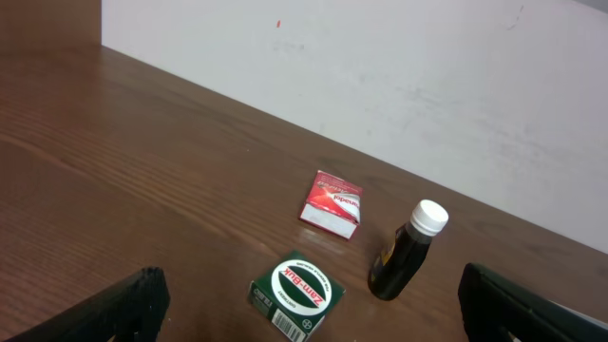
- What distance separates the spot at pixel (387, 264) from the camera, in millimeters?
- Approximately 309 millimeters.
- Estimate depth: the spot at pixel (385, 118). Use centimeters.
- Approximately 56.6 centimeters.
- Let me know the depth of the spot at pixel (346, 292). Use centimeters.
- Approximately 31.6 centimeters.
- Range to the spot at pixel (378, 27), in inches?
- Approximately 19.6 inches.
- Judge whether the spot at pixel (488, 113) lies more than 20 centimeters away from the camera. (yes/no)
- Yes.
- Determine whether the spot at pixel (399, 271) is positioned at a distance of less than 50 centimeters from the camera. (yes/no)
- Yes.
